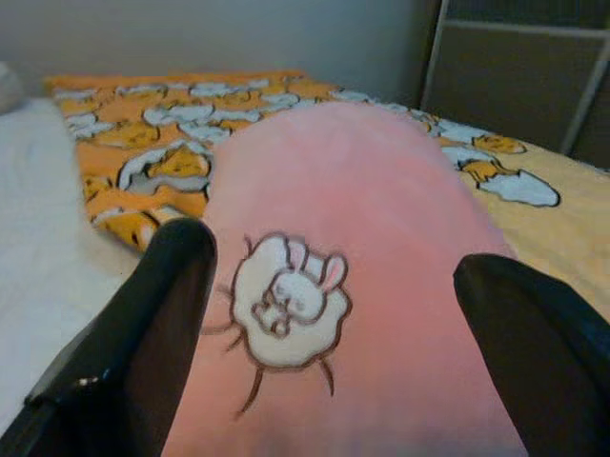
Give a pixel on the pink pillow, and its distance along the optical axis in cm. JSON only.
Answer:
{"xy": [353, 286], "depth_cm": 21.9}

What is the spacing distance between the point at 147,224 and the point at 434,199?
0.286m

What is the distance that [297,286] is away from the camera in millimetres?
221

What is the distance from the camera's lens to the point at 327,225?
244 mm

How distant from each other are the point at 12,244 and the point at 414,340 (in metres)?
0.457

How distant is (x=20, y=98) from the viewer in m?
0.875

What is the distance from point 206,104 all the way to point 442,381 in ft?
2.928

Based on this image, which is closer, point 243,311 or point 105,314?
point 105,314

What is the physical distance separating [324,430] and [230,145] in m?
0.305

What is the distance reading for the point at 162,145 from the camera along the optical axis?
2.263ft

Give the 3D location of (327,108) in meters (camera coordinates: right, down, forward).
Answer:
(0.018, -0.119, 0.386)

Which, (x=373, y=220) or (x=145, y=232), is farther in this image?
(x=145, y=232)

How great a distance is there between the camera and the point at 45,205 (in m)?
0.514

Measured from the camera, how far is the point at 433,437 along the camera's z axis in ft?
0.637

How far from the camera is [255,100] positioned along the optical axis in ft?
3.299

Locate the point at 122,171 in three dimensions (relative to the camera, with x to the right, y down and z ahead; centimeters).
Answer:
(-28.6, -8.6, 59.2)

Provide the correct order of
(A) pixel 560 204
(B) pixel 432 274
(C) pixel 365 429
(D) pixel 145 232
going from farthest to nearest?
1. (A) pixel 560 204
2. (D) pixel 145 232
3. (B) pixel 432 274
4. (C) pixel 365 429

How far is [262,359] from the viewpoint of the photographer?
7.89 inches
